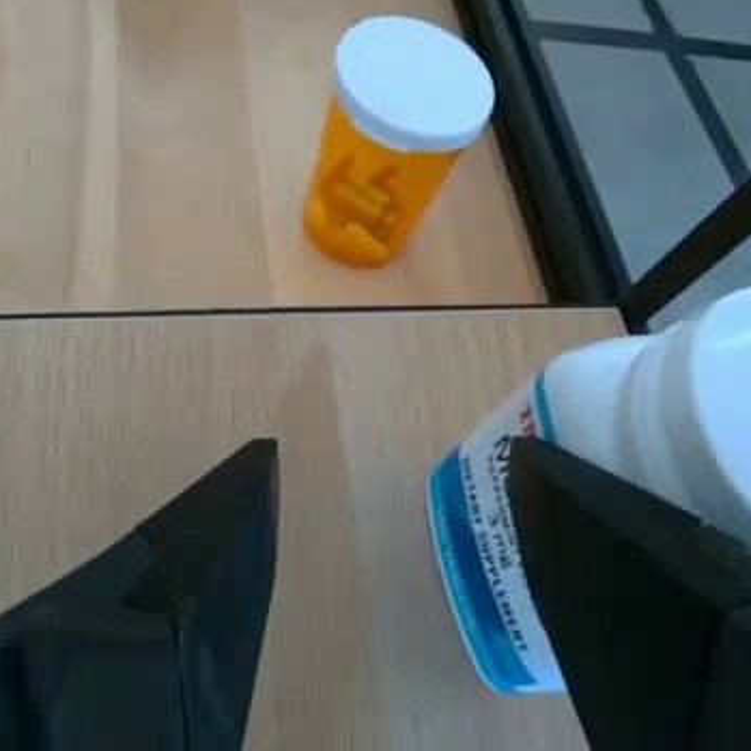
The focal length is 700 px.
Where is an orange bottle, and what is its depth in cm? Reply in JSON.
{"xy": [412, 102], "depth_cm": 18.3}
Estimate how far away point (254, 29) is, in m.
0.28
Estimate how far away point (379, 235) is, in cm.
21.9
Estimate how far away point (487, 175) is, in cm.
26.5
